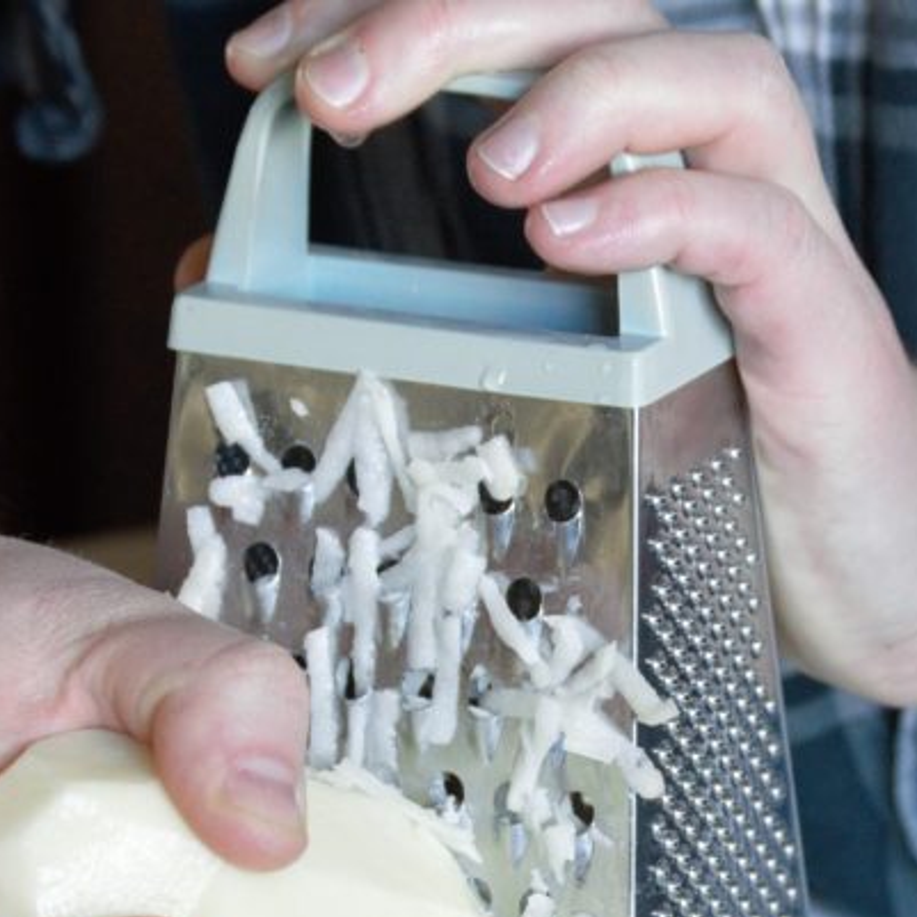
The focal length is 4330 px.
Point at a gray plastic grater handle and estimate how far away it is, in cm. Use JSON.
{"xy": [428, 298], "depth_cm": 79.3}
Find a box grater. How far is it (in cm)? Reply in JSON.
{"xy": [545, 563], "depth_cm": 76.5}
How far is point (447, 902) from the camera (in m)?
0.763
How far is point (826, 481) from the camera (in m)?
0.806
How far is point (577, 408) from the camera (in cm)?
75.3
